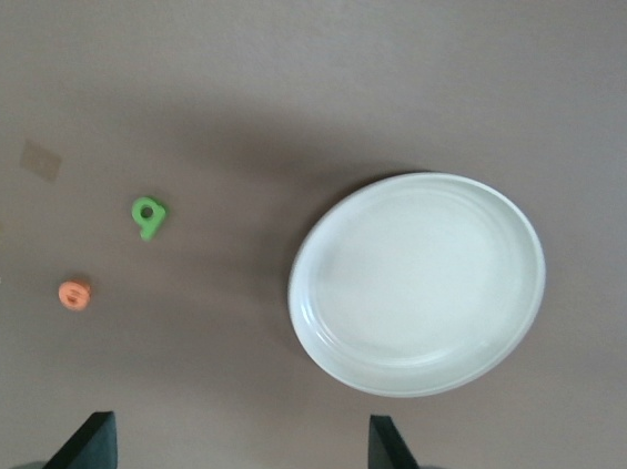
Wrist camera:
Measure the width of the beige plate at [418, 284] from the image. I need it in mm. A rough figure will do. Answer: 197 mm.
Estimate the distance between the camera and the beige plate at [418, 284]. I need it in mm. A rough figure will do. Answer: 359 mm.
